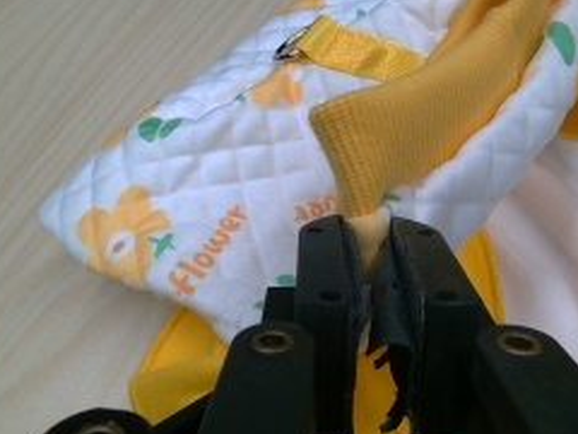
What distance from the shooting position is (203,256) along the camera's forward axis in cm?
14.5

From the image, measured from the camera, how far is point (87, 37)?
265 millimetres

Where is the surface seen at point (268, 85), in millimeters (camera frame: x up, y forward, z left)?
(40, 163, 6)

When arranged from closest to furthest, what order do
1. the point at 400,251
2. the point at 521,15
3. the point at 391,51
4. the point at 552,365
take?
the point at 552,365 < the point at 400,251 < the point at 521,15 < the point at 391,51

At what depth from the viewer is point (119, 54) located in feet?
0.833

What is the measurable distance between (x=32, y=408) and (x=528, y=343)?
0.160 meters

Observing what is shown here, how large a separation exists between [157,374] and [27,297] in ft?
0.210

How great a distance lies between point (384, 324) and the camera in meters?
0.083

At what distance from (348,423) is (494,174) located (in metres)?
0.064

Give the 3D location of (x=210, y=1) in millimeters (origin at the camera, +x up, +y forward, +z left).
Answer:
(106, 263, 38)

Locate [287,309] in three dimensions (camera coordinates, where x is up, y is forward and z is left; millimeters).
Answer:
(-16, 91, 0)

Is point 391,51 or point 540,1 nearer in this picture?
point 540,1

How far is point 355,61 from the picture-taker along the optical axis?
0.152m

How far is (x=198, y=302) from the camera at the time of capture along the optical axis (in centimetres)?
14.0

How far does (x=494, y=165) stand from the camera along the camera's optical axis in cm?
11.1

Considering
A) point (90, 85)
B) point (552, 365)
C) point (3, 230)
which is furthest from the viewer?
point (90, 85)

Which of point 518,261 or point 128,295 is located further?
point 128,295

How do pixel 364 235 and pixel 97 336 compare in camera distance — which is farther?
pixel 97 336

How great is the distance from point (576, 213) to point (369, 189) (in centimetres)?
10.7

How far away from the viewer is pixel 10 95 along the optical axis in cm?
25.1

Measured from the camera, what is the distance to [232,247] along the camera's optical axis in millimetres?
142

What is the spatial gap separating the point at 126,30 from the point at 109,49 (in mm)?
14
